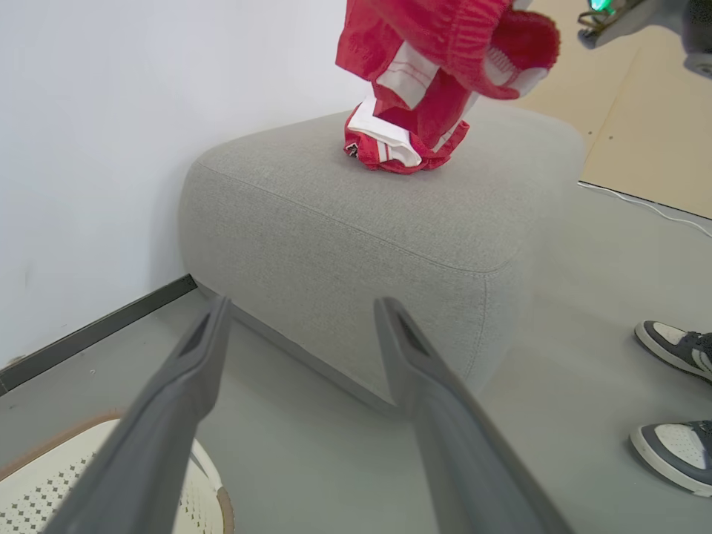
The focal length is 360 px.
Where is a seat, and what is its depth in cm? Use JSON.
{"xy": [369, 222], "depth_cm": 43.7}
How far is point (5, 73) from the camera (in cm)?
40.8
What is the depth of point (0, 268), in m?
0.488
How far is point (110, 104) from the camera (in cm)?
51.4
